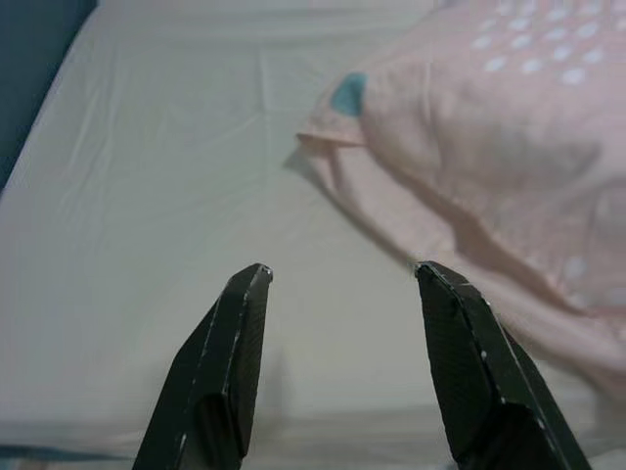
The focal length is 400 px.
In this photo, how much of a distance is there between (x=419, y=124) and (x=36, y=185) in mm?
511

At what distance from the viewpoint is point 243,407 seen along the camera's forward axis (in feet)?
0.256

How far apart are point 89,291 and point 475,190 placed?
402 mm

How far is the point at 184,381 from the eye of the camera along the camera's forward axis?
0.069m

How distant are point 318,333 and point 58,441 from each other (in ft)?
0.887

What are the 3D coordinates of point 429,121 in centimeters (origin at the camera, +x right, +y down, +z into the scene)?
(9.0, -9.1, 32.1)

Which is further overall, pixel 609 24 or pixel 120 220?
pixel 120 220

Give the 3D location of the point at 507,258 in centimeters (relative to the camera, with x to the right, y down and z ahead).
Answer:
(14.2, 1.7, 29.8)

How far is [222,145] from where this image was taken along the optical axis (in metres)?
0.510

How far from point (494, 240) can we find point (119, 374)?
35.3cm

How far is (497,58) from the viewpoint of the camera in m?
0.300

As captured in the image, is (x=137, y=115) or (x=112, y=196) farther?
(x=137, y=115)

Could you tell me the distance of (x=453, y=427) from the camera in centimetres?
8.3

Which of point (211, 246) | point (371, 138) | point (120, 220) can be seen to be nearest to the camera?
point (371, 138)

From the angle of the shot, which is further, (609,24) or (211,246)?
(211,246)

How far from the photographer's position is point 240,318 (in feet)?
0.263

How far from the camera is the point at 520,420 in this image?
0.216 ft

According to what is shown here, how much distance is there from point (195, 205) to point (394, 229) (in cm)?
24.0

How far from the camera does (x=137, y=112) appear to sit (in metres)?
0.584

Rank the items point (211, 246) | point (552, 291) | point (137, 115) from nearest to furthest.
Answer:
point (552, 291) → point (211, 246) → point (137, 115)

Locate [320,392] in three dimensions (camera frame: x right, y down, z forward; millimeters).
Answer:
(2, 133, 337)

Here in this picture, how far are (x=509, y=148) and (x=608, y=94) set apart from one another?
2.59 inches

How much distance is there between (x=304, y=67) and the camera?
22.18 inches
